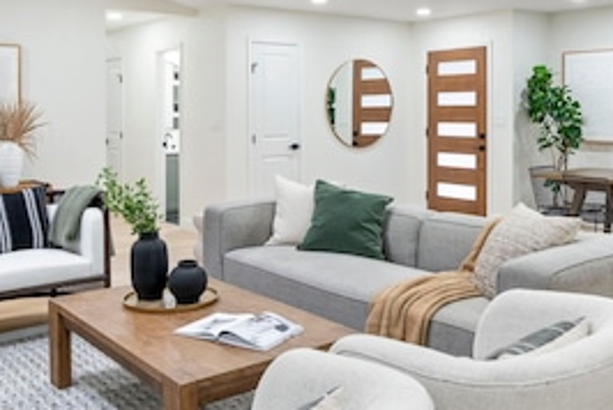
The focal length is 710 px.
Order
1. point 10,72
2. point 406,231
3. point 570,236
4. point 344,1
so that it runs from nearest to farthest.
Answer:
1. point 570,236
2. point 406,231
3. point 10,72
4. point 344,1

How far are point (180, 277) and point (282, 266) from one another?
0.85 metres

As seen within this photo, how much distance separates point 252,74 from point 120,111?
8.54 ft

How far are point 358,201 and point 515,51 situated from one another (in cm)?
408

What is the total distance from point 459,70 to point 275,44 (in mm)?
2116

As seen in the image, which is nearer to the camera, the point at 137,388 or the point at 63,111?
the point at 137,388

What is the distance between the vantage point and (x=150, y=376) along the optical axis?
96.1 inches

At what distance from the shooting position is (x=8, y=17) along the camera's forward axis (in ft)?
19.0

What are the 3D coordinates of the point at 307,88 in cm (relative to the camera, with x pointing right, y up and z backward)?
(2, 127, -761)

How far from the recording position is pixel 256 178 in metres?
7.30

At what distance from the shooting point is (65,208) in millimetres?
4186

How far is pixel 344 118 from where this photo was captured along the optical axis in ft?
26.1

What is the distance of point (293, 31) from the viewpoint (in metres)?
7.42

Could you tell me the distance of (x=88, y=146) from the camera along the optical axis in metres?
6.34

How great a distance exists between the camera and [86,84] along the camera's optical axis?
6.27m

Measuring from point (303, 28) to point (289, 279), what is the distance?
4.45 m

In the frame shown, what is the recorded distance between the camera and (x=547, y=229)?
2.96 m

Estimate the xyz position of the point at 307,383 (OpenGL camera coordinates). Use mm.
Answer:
(4, -379, -1639)

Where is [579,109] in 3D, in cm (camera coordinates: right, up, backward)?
(283, 100, -726)

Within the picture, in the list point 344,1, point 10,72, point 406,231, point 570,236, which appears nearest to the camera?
point 570,236

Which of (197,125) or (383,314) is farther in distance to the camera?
(197,125)

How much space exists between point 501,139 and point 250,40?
111 inches

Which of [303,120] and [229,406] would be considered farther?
[303,120]
